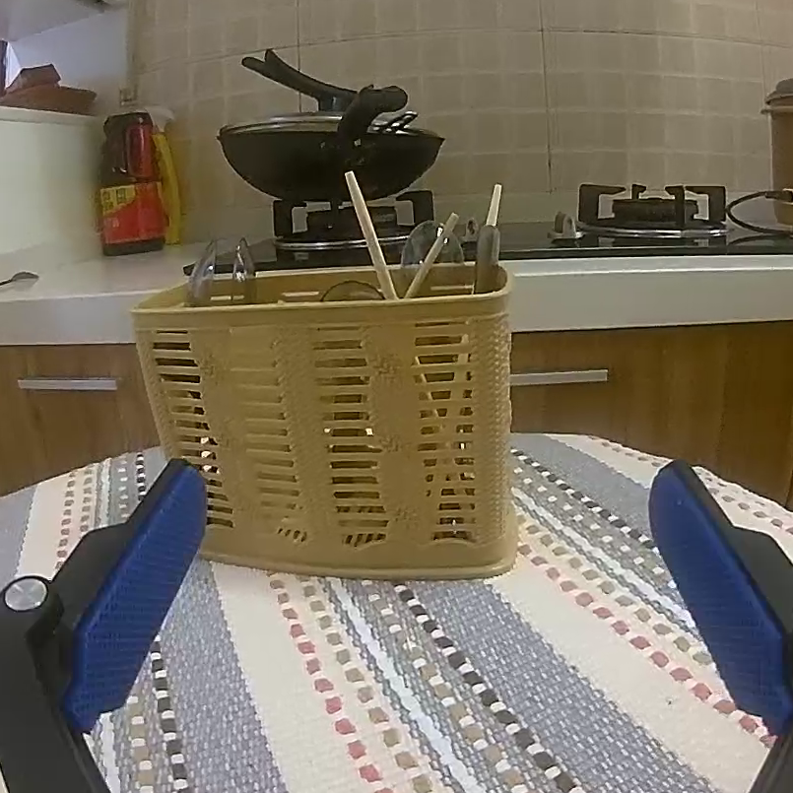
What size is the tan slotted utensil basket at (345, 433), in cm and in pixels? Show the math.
Real size ≈ 16.0 cm
Opposite edges: (320, 270), (327, 573)
Apparent size = √((327 − 320)² + (573 − 270)²) = 303 px
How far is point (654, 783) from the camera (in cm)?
15.0
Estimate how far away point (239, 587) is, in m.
0.276
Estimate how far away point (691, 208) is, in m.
0.766
